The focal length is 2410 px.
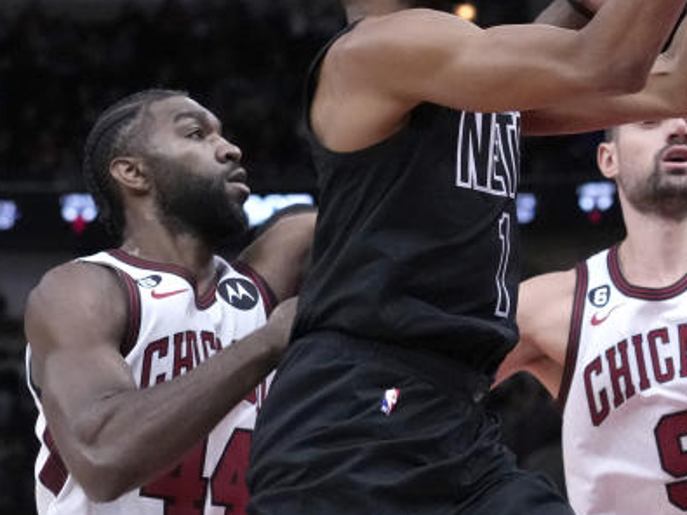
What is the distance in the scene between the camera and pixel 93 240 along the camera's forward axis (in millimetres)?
32309

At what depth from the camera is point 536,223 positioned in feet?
98.7

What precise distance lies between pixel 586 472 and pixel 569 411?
7.2 inches

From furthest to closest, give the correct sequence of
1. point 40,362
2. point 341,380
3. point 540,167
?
point 540,167, point 40,362, point 341,380

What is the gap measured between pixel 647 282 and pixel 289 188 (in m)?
23.9

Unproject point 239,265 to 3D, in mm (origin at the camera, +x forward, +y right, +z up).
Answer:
(6032, -259, -19)

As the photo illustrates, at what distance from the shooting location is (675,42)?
526 centimetres

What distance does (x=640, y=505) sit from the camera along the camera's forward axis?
6.26 metres

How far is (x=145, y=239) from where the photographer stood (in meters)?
5.99

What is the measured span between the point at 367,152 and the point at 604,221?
25.6m

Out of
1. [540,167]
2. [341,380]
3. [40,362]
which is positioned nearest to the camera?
[341,380]

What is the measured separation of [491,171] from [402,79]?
0.32 meters

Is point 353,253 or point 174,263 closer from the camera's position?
point 353,253

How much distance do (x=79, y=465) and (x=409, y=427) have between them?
94 cm

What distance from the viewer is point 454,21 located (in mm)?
4743

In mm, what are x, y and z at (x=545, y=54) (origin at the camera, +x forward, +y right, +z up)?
(4582, 385, 387)

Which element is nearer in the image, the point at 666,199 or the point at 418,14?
the point at 418,14

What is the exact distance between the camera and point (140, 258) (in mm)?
5949

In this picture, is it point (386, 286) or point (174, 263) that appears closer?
point (386, 286)

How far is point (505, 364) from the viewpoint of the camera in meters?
6.38

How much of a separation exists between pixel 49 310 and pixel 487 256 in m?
1.25

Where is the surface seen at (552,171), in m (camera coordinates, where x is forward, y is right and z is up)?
(30.09, 2.61, 1.08)

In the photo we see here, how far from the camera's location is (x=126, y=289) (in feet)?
18.9
